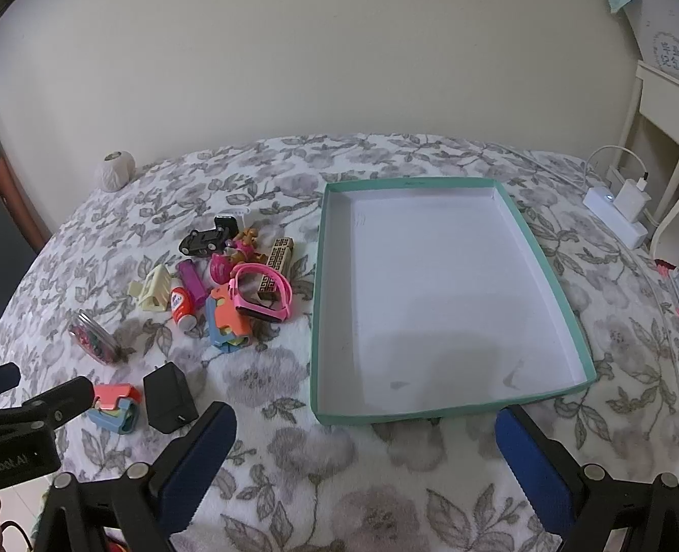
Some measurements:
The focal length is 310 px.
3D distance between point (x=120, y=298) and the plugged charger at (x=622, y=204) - 73 cm.
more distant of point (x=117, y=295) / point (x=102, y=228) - Point (x=102, y=228).
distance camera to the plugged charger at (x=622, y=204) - 31 cm.
